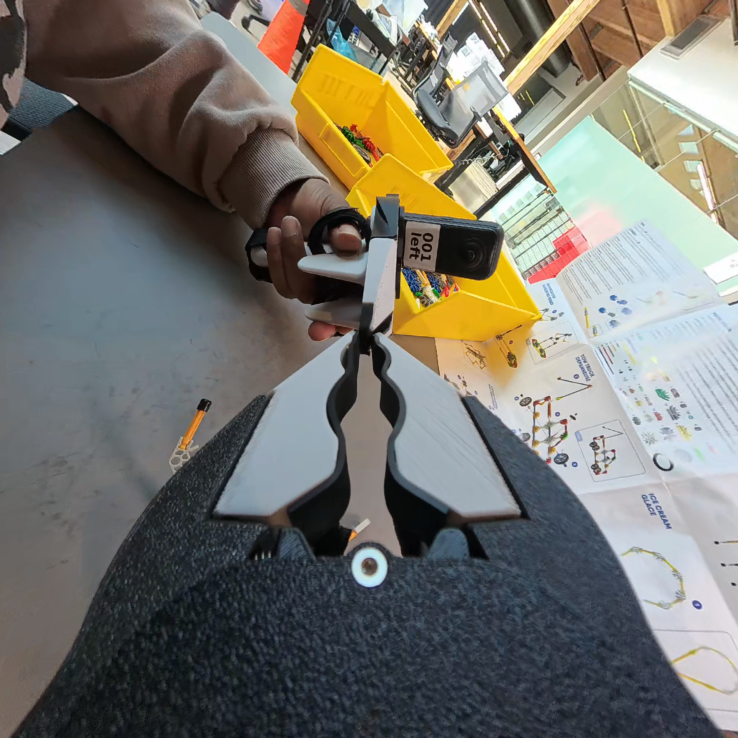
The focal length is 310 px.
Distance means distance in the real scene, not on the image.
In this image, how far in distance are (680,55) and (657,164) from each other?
1451mm

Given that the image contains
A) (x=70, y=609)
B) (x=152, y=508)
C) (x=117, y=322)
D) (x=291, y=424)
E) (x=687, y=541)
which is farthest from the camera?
(x=687, y=541)

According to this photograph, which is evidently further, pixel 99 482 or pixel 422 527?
pixel 99 482

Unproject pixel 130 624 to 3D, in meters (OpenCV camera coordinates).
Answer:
(-0.037, 0.040, 0.048)

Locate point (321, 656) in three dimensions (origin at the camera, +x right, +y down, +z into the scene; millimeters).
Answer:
(-6, 39, 42)

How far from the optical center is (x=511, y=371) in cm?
51.2

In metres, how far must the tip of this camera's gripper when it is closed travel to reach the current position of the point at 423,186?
0.39

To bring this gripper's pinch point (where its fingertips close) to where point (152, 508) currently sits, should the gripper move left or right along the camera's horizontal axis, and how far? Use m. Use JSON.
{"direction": "left", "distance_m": 0.046}

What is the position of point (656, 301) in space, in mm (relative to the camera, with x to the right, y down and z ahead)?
(380, -89, 409)

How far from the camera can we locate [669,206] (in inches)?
141.22

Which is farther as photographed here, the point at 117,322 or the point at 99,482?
the point at 117,322

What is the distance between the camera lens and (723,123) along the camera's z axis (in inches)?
131.72

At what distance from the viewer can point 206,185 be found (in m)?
0.26

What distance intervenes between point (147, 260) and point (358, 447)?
0.707 ft

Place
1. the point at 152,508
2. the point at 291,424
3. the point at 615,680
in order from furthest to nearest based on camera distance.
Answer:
1. the point at 291,424
2. the point at 152,508
3. the point at 615,680

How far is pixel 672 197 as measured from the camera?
3.59 m

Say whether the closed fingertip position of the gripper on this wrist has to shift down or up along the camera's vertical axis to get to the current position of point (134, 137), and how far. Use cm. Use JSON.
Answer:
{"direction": "up", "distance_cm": 16.8}

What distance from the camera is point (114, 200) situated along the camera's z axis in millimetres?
230

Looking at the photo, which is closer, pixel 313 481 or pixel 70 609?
pixel 313 481

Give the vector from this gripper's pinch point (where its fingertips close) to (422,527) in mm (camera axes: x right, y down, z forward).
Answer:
(12, 51, -82)

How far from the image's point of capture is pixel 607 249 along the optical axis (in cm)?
49.1

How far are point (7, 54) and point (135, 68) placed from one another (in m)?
0.09

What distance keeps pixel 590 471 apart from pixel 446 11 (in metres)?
7.19

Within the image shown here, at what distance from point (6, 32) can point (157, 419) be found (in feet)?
0.69

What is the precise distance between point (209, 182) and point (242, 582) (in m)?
0.31

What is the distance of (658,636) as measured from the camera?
0.29 metres

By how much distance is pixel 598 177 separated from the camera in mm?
4390
